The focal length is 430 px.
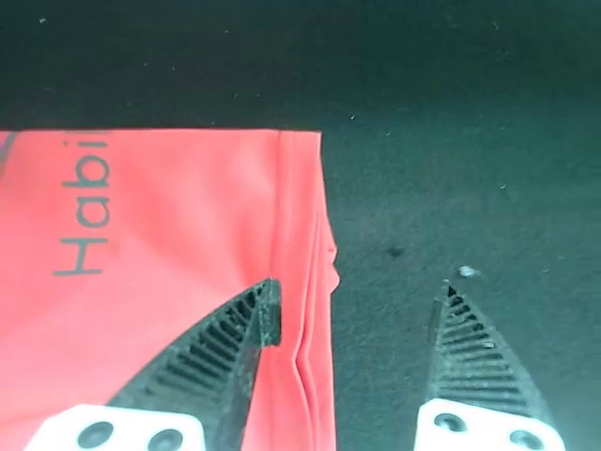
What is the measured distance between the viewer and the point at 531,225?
0.814ft

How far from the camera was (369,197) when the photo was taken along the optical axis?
227 mm

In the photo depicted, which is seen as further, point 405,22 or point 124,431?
point 405,22

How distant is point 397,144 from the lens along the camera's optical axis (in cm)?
23.8

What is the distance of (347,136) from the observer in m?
0.232

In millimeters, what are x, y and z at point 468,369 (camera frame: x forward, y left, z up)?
(91, -36, -32)

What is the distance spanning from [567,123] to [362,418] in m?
0.220

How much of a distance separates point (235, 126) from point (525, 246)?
0.575 feet

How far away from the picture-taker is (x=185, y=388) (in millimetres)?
88

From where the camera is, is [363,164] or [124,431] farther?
[363,164]

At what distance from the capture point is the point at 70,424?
0.075 m

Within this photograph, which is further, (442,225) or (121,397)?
(442,225)

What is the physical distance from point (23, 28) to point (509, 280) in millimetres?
279

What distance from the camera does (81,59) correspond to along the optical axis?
20.5 cm

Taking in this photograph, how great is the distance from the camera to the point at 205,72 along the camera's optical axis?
22.0 centimetres

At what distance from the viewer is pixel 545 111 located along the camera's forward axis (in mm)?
268

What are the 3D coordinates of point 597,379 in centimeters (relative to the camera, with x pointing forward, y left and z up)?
(23.7, -16.8, -8.9)

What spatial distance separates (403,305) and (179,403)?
0.508 feet

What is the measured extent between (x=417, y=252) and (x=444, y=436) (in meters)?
0.159

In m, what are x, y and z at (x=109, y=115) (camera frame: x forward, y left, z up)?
(0.202, 0.088, 0.050)

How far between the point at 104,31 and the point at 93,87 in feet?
0.103
